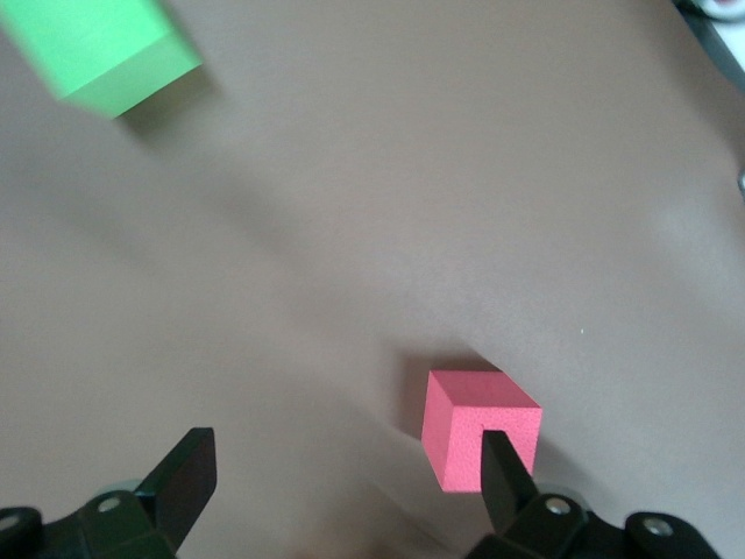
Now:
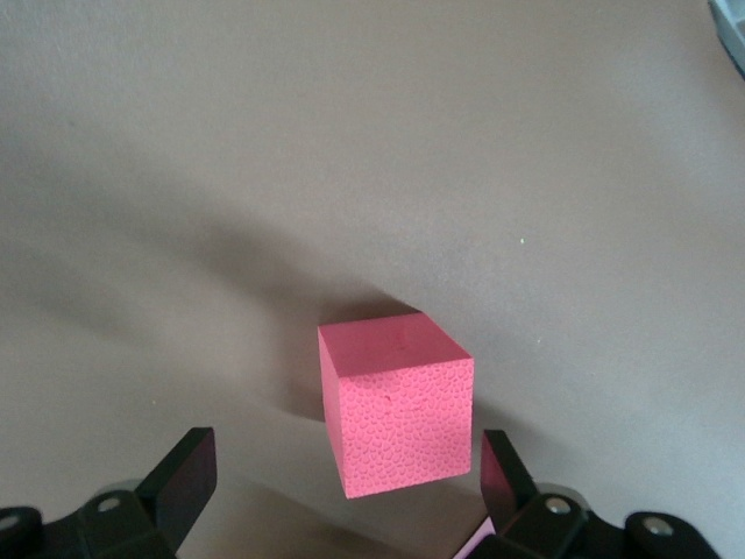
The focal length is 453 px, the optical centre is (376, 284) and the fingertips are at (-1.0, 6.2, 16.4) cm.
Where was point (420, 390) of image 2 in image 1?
[504, 424]
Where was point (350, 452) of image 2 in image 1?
[451, 458]
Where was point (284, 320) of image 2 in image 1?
[407, 363]
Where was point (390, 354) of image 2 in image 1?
[484, 397]
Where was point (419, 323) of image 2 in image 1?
[502, 378]
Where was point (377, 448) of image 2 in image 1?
[469, 459]
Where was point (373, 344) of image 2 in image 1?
[471, 387]
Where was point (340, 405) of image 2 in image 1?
[451, 425]
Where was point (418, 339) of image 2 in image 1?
[502, 389]
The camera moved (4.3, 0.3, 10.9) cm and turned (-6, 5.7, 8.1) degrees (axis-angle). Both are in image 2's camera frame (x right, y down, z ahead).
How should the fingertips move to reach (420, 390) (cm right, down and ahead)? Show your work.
In image 1: (504, 424)
Lens distortion: small
Corrected for the turn = (504, 424) rotated by (6, -5.7, -8.1) degrees = (468, 356)
Disparity in x = 468 - 420 = 48 px
Pixels from centre = 468 - 376 = 92 px
Depth = (focal length * move right - pixels from centre * move ahead) / disparity = (453 * 4.3 - 92 * 10.9) / 48 = (1947.9 - 1002.8) / 48 = 945.1 / 48 = 19.7 cm
Right of the camera = (x - centre x) * depth / focal length = (420 - 376) * 19.7 / 453 = 1.9 cm
Down from the camera = (y - centre y) * depth / focal length = (390 - 284) * 19.7 / 453 = 4.6 cm
Offset = (right, down, depth) - fingertips = (1.9, 4.6, 19.7) - (-1.0, 6.2, 16.4) = (2.9, -1.6, 3.3) cm
Between the fingers? no
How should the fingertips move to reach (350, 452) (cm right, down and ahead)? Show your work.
In image 1: (451, 458)
Lens distortion: small
Corrected for the turn = (451, 458) rotated by (6, -5.7, -8.1) degrees = (423, 395)
Disparity in x = 423 - 350 = 73 px
Pixels from centre = 423 - 376 = 47 px
Depth = (focal length * move right - pixels from centre * move ahead) / disparity = (453 * 4.3 - 47 * 10.9) / 73 = (1947.9 - 512.3) / 73 = 1435.6 / 73 = 19.7 cm
Right of the camera = (x - centre x) * depth / focal length = (350 - 376) * 19.7 / 453 = -1.1 cm
Down from the camera = (y - centre y) * depth / focal length = (452 - 284) * 19.7 / 453 = 7.3 cm
Offset = (right, down, depth) - fingertips = (-1.1, 7.3, 19.7) - (-1.0, 6.2, 16.4) = (-0.1, 1.1, 3.3) cm
Between the fingers? no
